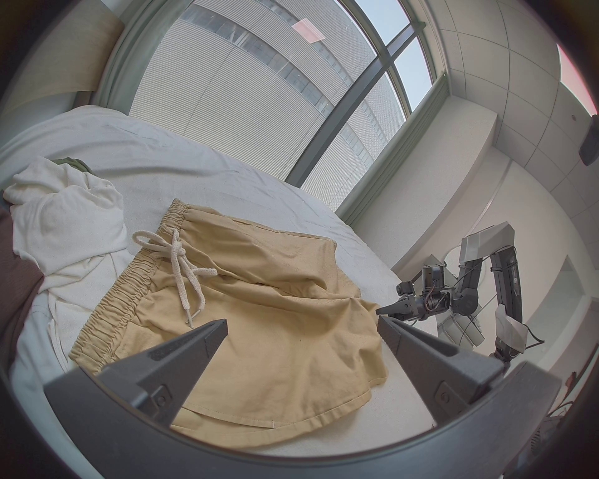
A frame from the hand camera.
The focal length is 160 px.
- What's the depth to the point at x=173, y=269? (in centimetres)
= 14
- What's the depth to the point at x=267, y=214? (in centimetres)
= 51
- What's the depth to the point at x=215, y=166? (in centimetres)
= 58
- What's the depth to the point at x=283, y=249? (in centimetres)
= 34
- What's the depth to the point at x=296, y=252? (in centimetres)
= 37
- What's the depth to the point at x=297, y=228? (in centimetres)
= 57
